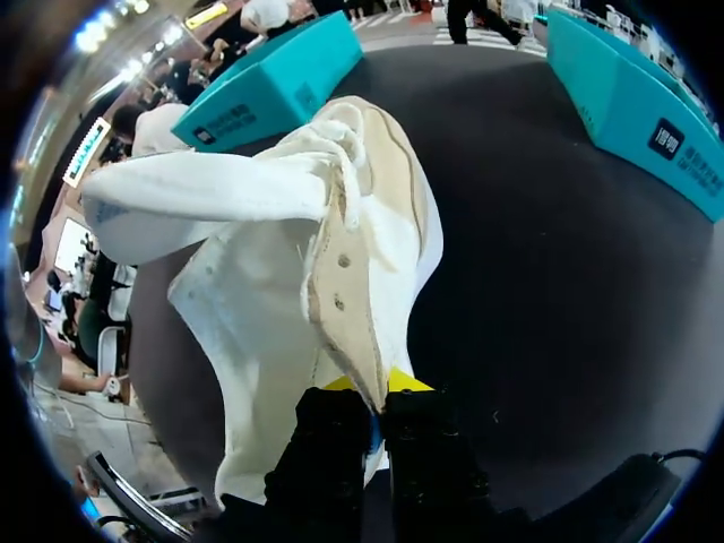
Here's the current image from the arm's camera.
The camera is 182 mm above the table.
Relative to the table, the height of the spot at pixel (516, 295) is 0 mm.
